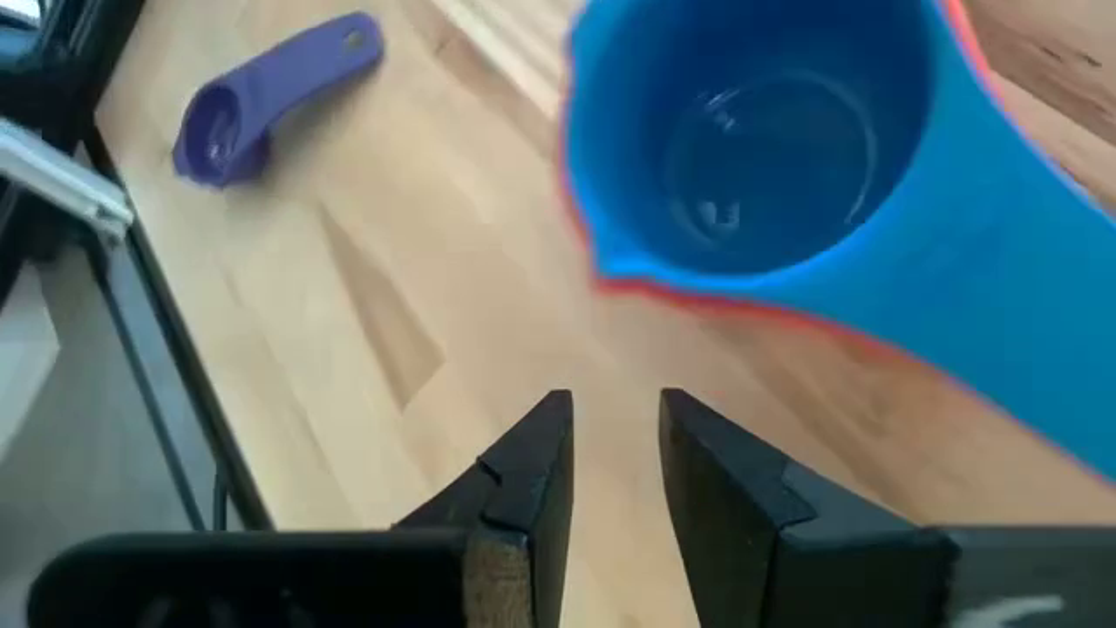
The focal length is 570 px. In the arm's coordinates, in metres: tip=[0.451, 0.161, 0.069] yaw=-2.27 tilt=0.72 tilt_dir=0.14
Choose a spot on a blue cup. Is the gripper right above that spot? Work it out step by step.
Blue cup: pixel (787, 157)
Where the gripper would land: (733, 399)
Offset right in the picture ≈ 0.019 m
Offset up in the picture ≈ 0.069 m
Picture right, in the arm's axes = (cos(yaw), sin(yaw)) = (cos(-2.27), sin(-2.27)) = (-0.644, -0.765)
Picture up, in the arm's axes = (-sin(yaw), cos(yaw)) = (0.765, -0.644)
Move = offset right * picture right + offset up * picture up = 0.019 * (-0.644, -0.765) + 0.069 * (0.765, -0.644) = (0.041, -0.059) m
Goal = tip + move = (0.451, 0.161) + (0.041, -0.059) = (0.492, 0.102) m
Distance to move = sqrt(0.041^2 + (-0.059)^2) = 0.072 m
Lined up (within 0.02 m)? 0.072 >= 0.02, so no
